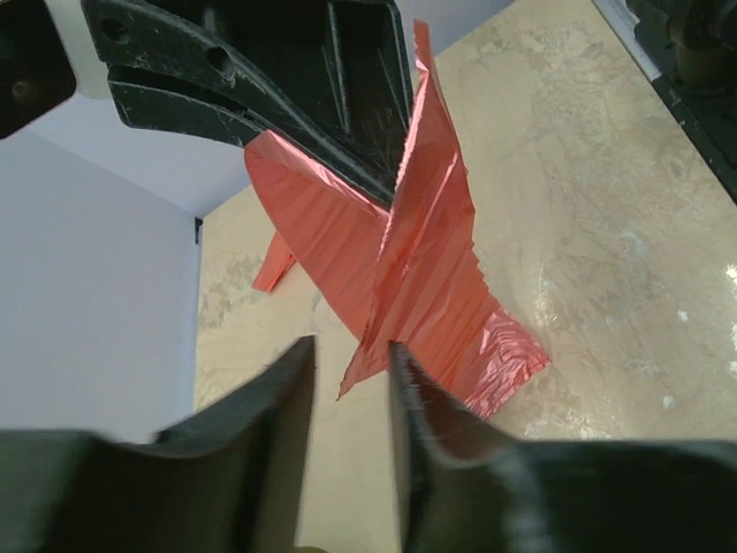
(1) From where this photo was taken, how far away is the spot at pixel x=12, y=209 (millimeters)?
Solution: about 609 millimeters
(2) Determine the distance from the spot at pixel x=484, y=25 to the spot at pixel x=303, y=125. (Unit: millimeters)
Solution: about 574 millimeters
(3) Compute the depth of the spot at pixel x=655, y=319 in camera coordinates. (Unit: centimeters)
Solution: about 36.7 centimeters
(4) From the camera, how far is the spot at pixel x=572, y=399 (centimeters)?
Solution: about 38.3 centimeters
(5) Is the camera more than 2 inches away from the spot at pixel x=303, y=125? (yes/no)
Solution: yes
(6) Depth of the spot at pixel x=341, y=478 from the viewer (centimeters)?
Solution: about 48.7 centimeters
